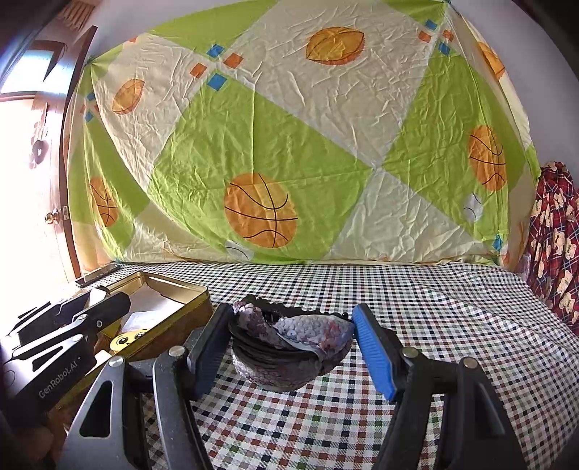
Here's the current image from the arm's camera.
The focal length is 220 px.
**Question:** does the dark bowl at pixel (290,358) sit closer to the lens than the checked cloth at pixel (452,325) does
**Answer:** Yep

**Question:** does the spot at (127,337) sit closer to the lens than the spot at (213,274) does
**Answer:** Yep

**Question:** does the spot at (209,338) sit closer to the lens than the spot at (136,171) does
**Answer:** Yep

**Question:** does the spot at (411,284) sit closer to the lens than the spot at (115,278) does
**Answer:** Yep

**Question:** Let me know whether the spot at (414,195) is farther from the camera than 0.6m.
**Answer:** Nope

